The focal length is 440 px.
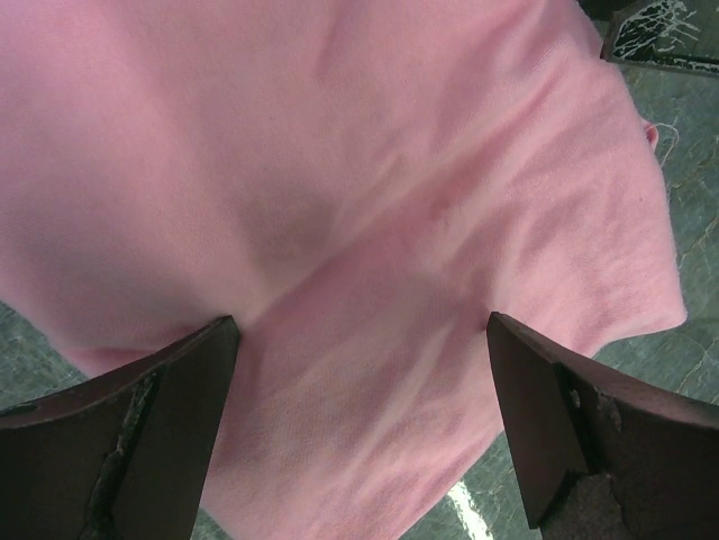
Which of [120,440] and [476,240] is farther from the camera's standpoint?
[476,240]

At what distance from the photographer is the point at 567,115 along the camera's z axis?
0.468 ft

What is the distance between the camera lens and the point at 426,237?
14.0 centimetres

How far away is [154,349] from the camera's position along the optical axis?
132mm

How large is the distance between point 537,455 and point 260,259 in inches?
3.57

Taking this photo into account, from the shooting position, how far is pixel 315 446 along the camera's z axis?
14.3 cm

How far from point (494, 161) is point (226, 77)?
8.3 centimetres

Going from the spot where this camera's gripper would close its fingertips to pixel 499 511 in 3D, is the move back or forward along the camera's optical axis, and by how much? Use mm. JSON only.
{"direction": "forward", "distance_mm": 76}

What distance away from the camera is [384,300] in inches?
5.53

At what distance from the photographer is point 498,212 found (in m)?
0.144

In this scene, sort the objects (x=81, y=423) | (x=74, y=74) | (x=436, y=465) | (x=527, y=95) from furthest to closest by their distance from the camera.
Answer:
1. (x=436, y=465)
2. (x=527, y=95)
3. (x=74, y=74)
4. (x=81, y=423)

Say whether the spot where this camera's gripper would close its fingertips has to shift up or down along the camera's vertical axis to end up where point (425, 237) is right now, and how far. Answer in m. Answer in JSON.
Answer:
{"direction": "up", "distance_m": 0.029}

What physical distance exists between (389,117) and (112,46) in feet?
0.244

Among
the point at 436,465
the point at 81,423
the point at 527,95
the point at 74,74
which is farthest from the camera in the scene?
the point at 436,465

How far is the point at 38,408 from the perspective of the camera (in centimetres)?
7.4

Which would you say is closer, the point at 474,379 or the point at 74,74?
the point at 74,74

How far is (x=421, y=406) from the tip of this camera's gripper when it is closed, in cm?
3.5

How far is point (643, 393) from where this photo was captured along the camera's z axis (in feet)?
0.263

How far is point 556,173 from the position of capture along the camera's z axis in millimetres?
146

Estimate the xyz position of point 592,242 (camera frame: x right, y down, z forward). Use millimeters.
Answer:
(80, -10, 154)

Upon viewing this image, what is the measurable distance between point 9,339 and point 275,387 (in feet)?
0.275

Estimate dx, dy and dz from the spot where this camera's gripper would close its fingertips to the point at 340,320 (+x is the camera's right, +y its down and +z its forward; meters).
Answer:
(-0.006, -0.003, -0.009)

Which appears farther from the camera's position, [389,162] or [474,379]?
[474,379]

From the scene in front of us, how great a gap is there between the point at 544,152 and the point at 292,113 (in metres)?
0.082

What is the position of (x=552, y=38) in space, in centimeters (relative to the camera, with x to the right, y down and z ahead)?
(5.8, -7.3, 13.6)

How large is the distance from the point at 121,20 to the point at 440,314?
4.80 inches

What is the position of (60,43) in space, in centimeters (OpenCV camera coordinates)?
(-7.5, -5.6, 10.7)
